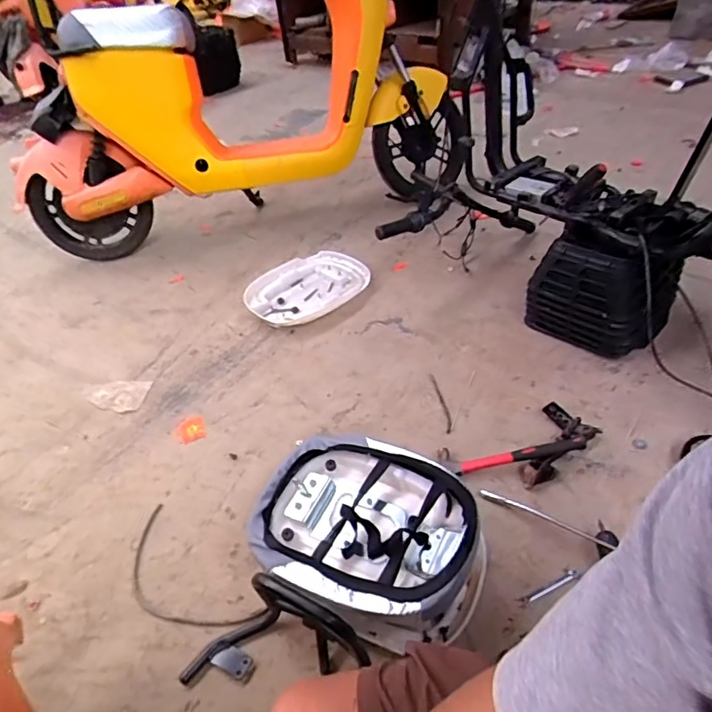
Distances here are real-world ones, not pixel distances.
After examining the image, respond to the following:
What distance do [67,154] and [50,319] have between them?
49.4 centimetres

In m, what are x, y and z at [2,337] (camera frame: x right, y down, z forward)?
(-1.008, -0.052, 1.497)

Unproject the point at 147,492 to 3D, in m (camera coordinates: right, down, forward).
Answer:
(-0.421, 0.276, 1.060)

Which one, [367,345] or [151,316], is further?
[151,316]

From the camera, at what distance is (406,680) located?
0.491 m

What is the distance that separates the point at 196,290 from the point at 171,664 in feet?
3.378

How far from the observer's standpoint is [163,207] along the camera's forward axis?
2.065 meters

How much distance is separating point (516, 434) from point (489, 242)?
783 millimetres

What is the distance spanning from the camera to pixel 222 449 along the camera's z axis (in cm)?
112.4

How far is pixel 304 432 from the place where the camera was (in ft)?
3.729

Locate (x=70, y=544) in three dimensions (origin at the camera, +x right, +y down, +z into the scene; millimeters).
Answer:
(-544, 360, 999)

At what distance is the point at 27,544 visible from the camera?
1003mm

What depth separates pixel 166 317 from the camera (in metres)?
1.493

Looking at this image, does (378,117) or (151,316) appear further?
(378,117)

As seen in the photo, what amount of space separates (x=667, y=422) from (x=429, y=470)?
1.759 ft

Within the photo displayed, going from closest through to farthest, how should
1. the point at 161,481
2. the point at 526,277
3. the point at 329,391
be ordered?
the point at 161,481 < the point at 329,391 < the point at 526,277

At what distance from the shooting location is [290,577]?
0.785 meters

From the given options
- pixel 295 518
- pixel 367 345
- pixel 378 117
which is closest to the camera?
pixel 295 518

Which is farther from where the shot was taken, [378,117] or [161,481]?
[378,117]

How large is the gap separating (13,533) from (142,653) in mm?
401

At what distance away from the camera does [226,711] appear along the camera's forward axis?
77.4 centimetres

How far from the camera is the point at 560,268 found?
117.5 cm

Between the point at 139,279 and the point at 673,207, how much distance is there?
4.816ft
